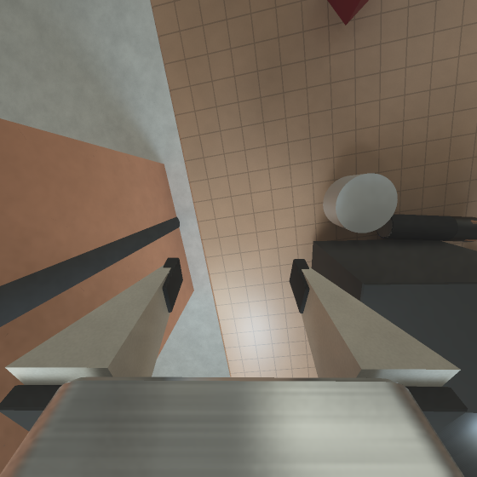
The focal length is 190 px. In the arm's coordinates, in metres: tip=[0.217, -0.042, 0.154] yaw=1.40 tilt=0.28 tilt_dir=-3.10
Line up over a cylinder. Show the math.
Cylinder: pixel (360, 202)
Spot straight below the gripper: (241, 239)
Error right in the image ≈ 0.091 m
Error up in the image ≈ 0.038 m
Image right, in the arm's axes = (cos(yaw), sin(yaw)) = (cos(1.40), sin(1.40)) = (0.170, 0.985)
Image up, in the arm's axes = (-sin(yaw), cos(yaw)) = (-0.985, 0.170)
Move = error right × image right + error up × image up = 0.091 × (0.170, 0.985) + 0.038 × (-0.985, 0.170) = (-0.022, 0.096) m
Target = tip + move = (0.217, -0.042) + (-0.022, 0.096) = (0.195, 0.054) m
Length of the move = √((-0.022)² + 0.096²) = 0.098 m
Lined up already (within 0.02 m)? 0.098 ≥ 0.02, so no
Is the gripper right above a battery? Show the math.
Battery: pixel (430, 227)
Spot straight below the gripper: (241, 239)
Error right in the image ≈ 0.151 m
Error up in the image ≈ 0.019 m
Image right, in the arm's axes = (cos(yaw), sin(yaw)) = (cos(1.40), sin(1.40)) = (0.170, 0.985)
Image up, in the arm's axes = (-sin(yaw), cos(yaw)) = (-0.985, 0.170)
Move = error right × image right + error up × image up = 0.151 × (0.170, 0.985) + 0.019 × (-0.985, 0.170) = (0.007, 0.152) m
Target = tip + move = (0.217, -0.042) + (0.007, 0.152) = (0.224, 0.110) m
Length of the move = √(0.007² + 0.152²) = 0.152 m
Lined up (within 0.02 m)? 0.152 ≥ 0.02, so no
